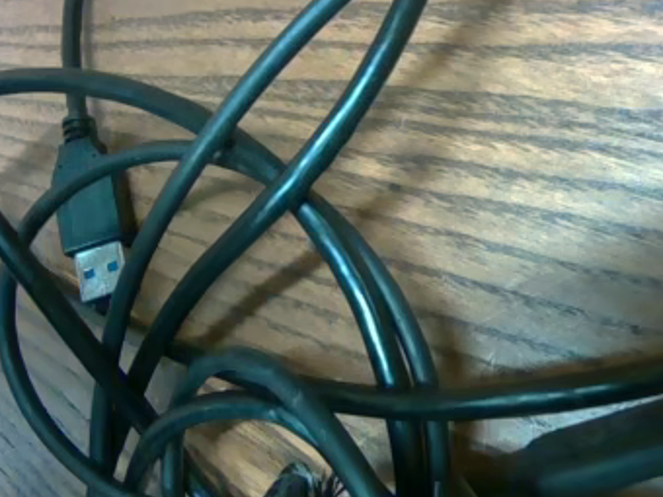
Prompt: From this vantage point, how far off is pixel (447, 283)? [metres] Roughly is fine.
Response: 0.12 m

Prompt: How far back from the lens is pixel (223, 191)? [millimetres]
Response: 149 mm

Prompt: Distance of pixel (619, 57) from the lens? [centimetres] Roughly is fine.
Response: 11 cm

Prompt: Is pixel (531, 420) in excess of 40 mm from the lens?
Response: yes

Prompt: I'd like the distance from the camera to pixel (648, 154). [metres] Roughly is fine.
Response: 0.10 m

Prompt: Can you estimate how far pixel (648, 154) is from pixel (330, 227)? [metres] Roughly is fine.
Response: 0.05 m

